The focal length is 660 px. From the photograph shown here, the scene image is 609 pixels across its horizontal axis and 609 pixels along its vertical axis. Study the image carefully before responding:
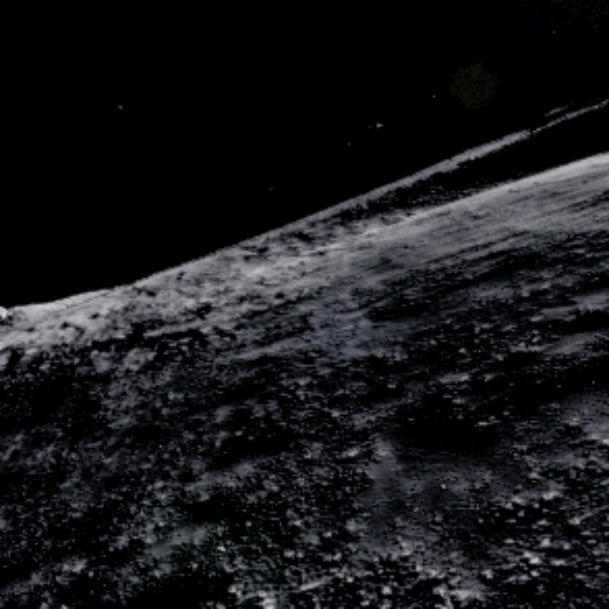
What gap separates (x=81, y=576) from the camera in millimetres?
7131

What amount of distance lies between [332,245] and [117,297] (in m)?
10.4

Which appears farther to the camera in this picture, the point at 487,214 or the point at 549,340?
the point at 487,214

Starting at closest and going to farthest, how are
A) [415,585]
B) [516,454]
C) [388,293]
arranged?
[415,585] → [516,454] → [388,293]

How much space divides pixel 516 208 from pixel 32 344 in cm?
1664

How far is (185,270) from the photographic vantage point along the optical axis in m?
29.6

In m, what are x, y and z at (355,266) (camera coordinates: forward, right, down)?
(15.95, 1.26, -0.98)

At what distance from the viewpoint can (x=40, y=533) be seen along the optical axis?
8.80 meters

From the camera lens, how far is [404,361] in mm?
7972

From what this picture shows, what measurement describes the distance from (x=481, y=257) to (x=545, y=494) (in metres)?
6.64

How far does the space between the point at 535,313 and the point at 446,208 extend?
43.8 ft

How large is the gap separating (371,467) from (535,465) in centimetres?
166

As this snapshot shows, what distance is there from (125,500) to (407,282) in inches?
217

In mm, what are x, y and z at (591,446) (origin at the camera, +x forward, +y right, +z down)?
(4687, 2053, 999)

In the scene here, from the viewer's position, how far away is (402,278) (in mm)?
12047

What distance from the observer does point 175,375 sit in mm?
12818

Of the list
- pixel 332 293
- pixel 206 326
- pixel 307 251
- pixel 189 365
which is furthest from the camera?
pixel 307 251

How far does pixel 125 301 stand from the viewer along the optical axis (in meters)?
26.7

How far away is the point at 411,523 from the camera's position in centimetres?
506

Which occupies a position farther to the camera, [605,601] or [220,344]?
[220,344]

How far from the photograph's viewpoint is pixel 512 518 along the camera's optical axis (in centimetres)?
449

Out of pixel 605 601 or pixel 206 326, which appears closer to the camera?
pixel 605 601

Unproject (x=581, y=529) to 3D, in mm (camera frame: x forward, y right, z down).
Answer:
(4055, 1680, 1334)
